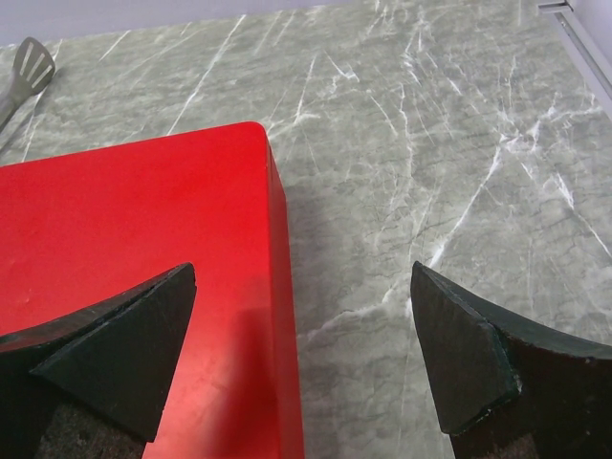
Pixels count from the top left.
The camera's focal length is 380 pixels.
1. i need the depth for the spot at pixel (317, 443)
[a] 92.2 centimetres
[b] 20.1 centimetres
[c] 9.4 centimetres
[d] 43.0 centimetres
b
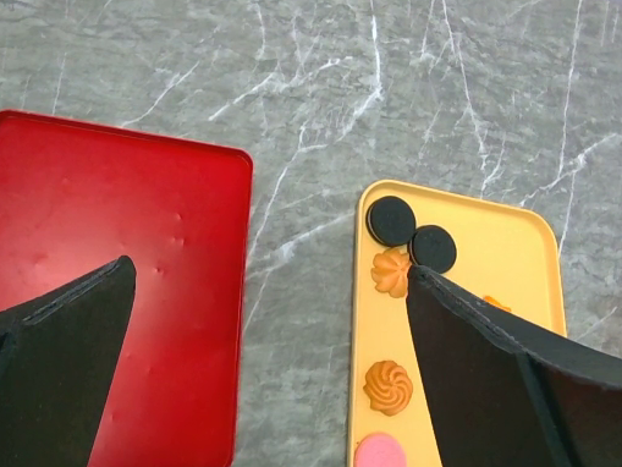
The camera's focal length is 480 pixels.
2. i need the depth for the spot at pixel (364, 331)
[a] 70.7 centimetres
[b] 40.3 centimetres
b
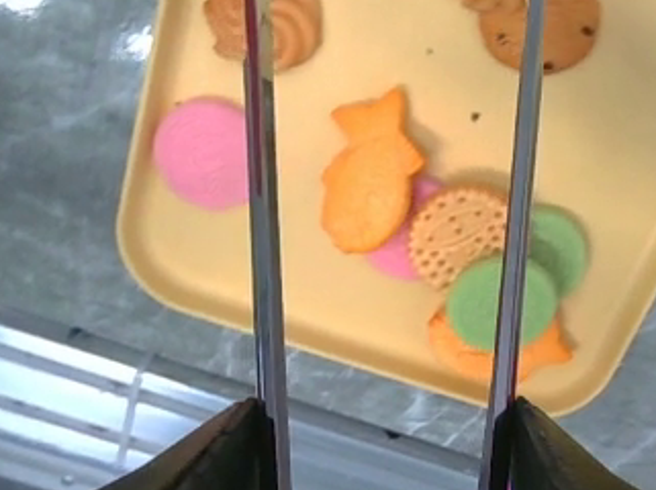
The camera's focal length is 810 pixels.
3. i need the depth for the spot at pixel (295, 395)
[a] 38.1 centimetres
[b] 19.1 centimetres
a
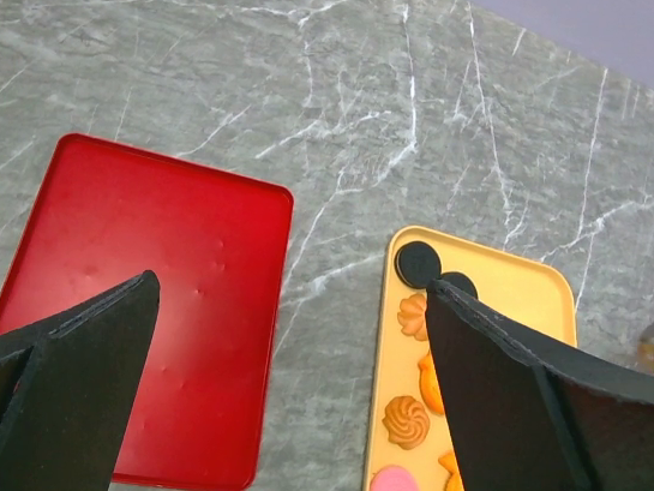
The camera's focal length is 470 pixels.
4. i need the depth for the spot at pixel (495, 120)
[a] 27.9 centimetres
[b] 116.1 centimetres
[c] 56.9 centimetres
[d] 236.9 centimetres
c
